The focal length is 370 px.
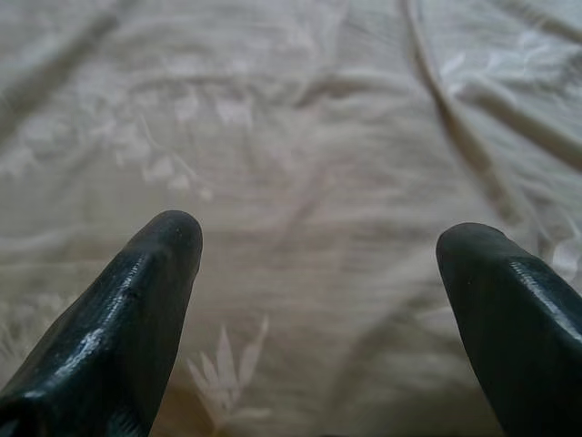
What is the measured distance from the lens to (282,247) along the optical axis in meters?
0.25

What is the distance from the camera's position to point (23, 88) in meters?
0.30

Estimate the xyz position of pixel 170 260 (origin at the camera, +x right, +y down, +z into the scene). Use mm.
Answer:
(-27, 9, 80)

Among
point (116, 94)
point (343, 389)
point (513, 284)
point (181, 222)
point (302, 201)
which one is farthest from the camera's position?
point (116, 94)

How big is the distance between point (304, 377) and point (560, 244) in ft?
0.67

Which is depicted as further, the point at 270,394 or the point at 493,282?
the point at 270,394

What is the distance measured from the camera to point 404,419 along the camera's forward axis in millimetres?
227

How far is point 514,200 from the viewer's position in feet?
0.91

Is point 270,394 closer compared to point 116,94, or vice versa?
point 270,394

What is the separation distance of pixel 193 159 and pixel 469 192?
0.21m

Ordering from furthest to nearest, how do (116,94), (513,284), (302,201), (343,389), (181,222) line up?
(116,94)
(302,201)
(343,389)
(181,222)
(513,284)

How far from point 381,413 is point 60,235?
24.0 cm

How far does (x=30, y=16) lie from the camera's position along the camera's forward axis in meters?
0.35

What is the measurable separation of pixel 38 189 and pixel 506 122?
37.9cm

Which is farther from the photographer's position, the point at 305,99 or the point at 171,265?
the point at 305,99

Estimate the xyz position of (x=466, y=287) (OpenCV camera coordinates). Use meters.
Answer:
(0.040, 0.017, 0.087)

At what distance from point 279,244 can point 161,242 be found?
0.573ft

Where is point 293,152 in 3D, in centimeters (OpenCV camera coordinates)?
(-0.2, -5.2, 29.5)

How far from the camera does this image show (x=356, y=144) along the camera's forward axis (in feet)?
0.99

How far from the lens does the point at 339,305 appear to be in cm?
23.6

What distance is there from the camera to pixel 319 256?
0.827ft

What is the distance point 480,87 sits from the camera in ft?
1.11

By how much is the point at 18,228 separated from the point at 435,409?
0.977 feet
